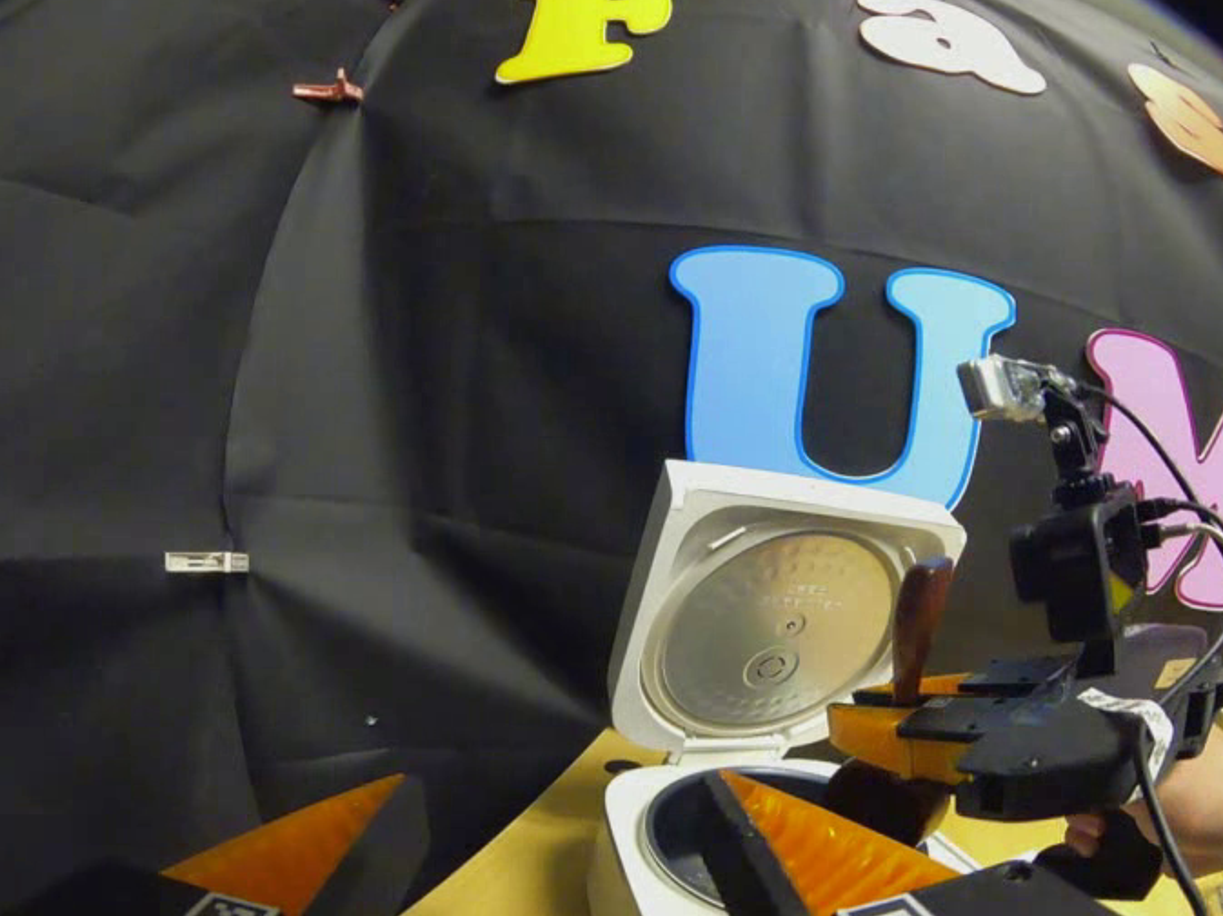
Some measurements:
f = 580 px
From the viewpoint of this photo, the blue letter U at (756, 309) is 493 mm away.
